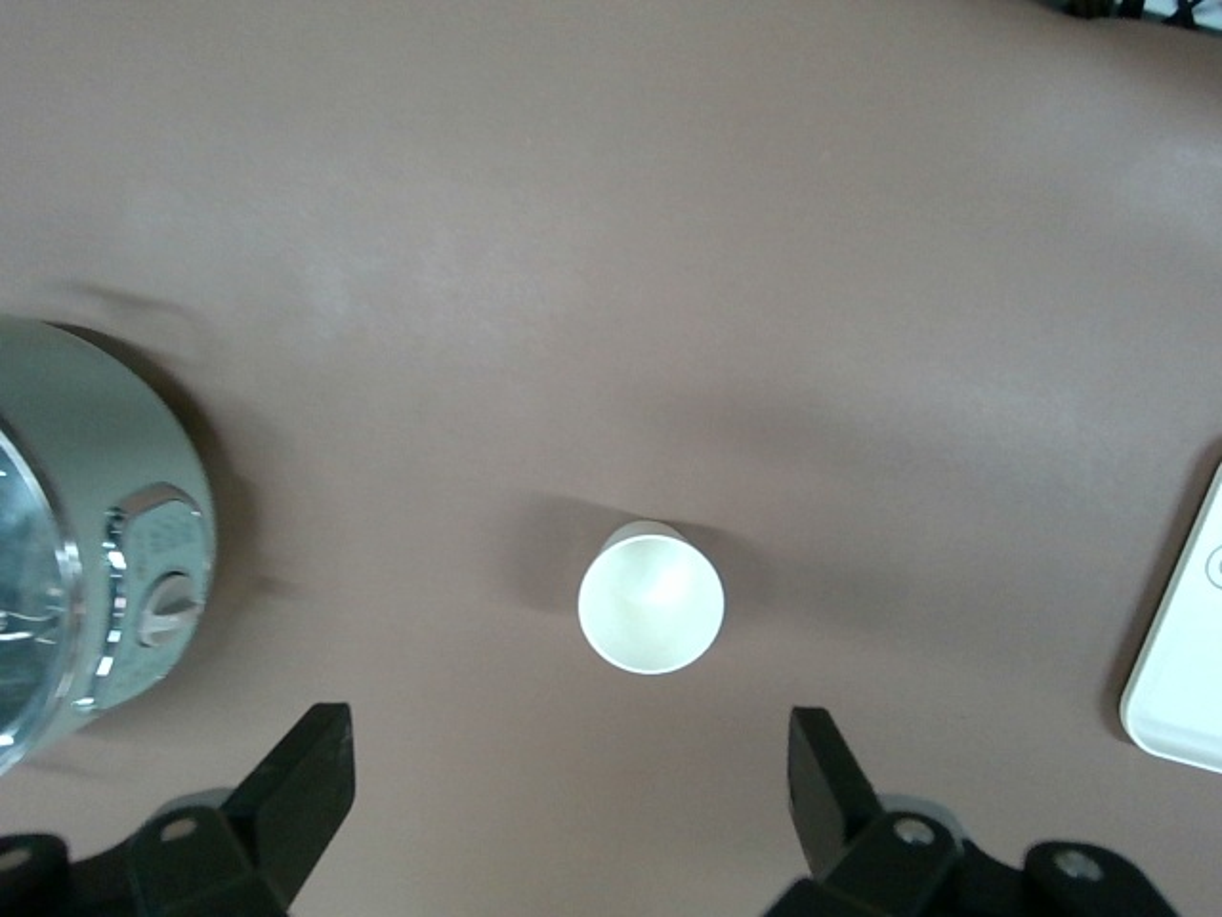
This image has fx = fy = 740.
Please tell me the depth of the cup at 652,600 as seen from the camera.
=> 41.1 cm
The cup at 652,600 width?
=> 7.7 cm
